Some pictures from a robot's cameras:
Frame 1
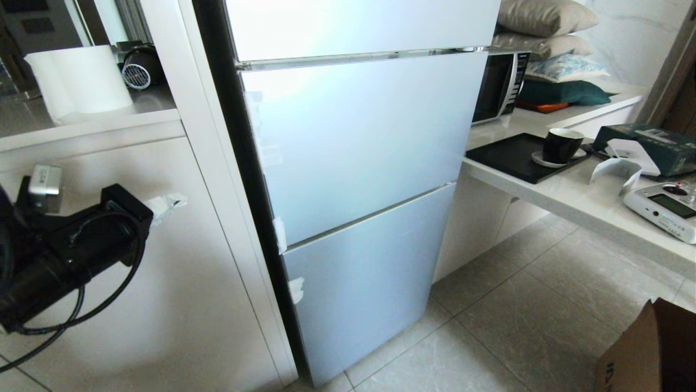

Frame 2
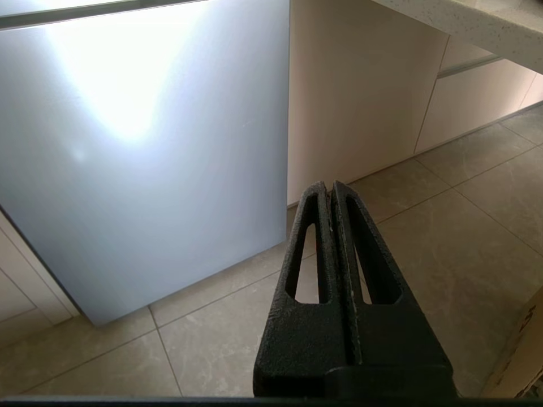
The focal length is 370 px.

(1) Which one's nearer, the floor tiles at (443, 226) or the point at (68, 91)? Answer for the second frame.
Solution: The point at (68, 91).
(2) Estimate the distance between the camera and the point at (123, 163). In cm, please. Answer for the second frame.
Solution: 77 cm.
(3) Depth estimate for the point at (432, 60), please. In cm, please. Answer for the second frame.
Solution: 116 cm.
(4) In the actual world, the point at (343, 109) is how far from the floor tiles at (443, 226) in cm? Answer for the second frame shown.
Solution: 57 cm.
